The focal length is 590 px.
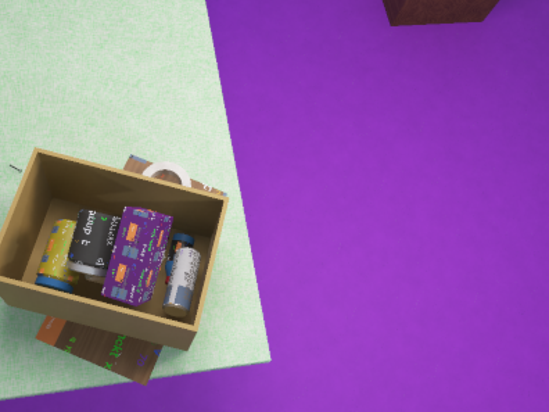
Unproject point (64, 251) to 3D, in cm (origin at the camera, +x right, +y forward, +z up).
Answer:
(-39.0, 106.5, -8.6)

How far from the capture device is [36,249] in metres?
1.211

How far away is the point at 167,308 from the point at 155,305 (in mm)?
106

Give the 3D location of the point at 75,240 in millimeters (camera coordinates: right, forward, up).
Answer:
(-354, 1023, -62)

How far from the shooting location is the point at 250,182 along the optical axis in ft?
7.724

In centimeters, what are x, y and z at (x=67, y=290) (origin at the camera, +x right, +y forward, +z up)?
(-38.3, 106.2, -15.8)

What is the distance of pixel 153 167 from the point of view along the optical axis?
1316 mm

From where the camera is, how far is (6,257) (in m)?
1.038

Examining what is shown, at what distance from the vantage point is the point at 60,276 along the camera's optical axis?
105.1cm

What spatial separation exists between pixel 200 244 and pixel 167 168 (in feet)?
0.626

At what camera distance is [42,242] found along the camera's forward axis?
3.999 ft

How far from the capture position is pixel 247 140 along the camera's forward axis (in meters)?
2.424

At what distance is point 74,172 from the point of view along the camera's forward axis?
3.677 feet

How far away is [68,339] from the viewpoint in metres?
1.159
